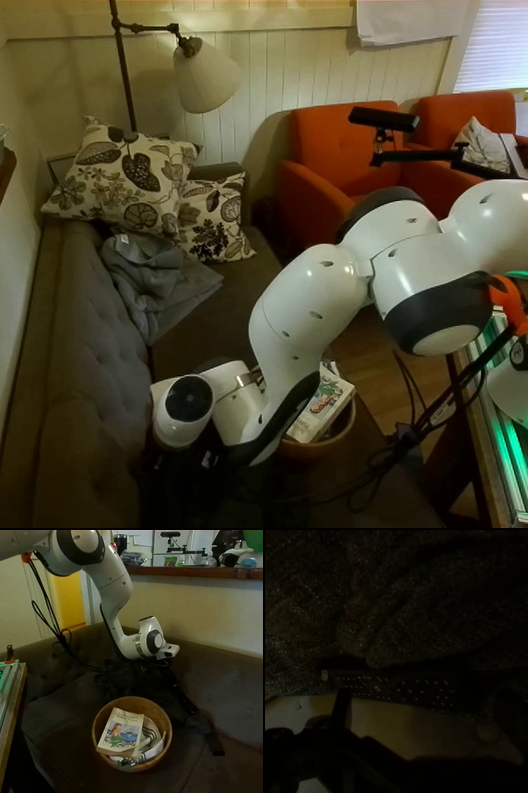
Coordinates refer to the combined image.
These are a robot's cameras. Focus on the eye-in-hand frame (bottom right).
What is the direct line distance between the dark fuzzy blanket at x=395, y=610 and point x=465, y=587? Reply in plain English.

About 4.3 centimeters, straight-line.

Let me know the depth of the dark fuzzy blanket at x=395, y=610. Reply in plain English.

17.0 centimeters or so.

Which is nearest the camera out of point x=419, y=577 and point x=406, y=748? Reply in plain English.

Point x=419, y=577 is the nearer one.

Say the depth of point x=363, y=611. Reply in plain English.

19.0 centimeters.

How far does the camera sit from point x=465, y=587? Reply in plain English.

Point x=465, y=587 sits about 16.0 centimeters away.

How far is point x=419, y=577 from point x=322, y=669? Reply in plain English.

I get 16.4 centimeters.

